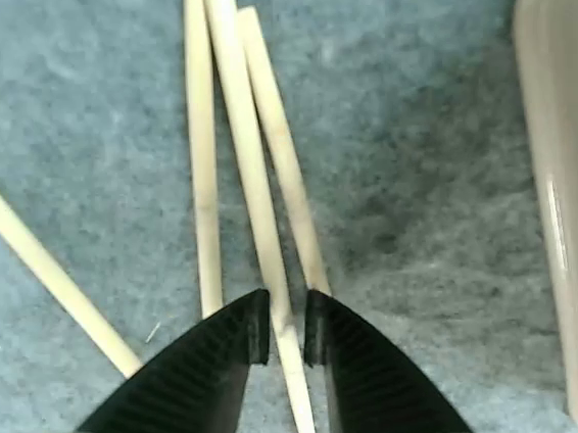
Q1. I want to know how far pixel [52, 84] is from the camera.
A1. 10.3 centimeters

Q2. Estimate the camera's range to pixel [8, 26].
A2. 9.9 centimeters

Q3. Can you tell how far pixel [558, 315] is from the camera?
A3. 12.1 centimeters

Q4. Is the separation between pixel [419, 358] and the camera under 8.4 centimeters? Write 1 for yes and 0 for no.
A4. 0

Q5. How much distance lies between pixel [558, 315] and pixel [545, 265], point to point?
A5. 1.6 centimeters

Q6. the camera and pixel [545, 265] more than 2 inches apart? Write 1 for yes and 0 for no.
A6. 1

